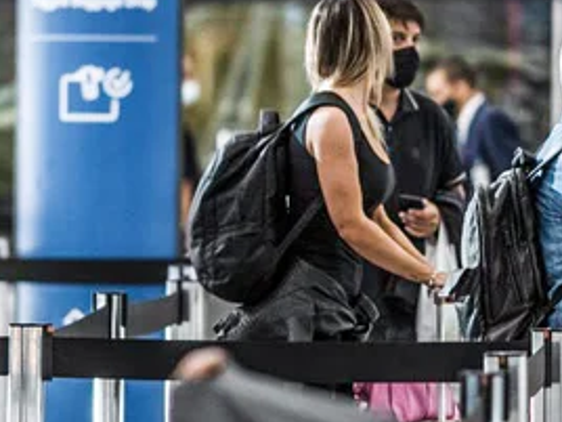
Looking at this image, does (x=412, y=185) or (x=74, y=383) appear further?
(x=74, y=383)

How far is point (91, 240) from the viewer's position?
74.6ft

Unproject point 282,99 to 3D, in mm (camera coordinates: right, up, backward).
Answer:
(10, 1070, -51589)

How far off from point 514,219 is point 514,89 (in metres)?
37.4

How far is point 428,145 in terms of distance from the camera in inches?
702

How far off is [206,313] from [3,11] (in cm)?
3085

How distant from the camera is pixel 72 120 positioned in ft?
74.8

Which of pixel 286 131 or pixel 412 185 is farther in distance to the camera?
pixel 412 185

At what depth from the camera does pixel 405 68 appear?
17.0 metres

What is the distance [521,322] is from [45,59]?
30.2 feet

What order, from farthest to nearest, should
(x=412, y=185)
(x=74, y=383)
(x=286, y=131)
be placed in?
(x=74, y=383), (x=412, y=185), (x=286, y=131)

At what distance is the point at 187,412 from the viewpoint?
8.20 metres

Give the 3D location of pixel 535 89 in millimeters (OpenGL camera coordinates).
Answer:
(2425, 1158, -51031)

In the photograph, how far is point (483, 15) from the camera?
1995 inches

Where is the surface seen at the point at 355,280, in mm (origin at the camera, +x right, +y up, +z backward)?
(199, -185, -14369)

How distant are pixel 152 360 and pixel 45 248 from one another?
30.4ft

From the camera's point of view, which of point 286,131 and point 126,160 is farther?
point 126,160

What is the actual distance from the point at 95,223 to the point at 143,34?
84cm

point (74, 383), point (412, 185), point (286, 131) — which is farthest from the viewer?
point (74, 383)

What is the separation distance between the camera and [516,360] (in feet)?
41.4

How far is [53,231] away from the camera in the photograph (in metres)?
22.8

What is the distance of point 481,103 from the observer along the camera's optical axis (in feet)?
103

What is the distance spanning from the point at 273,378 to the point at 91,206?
921 centimetres
